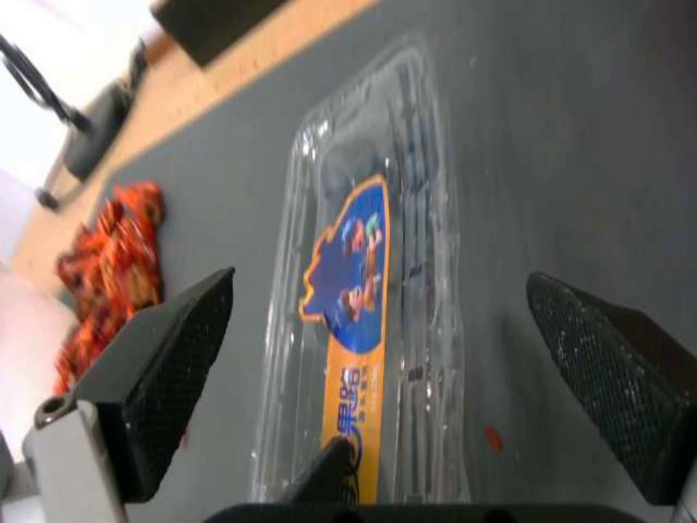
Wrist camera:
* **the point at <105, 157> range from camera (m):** 0.586
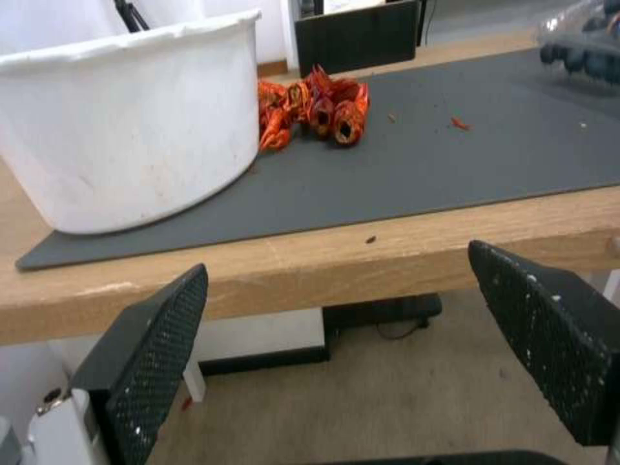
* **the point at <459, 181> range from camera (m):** 0.204
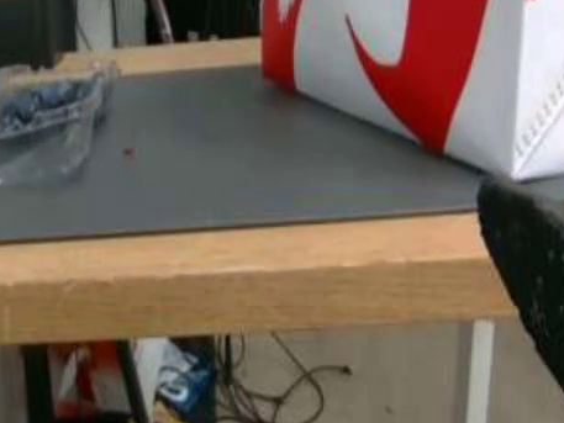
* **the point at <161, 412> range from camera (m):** 1.334
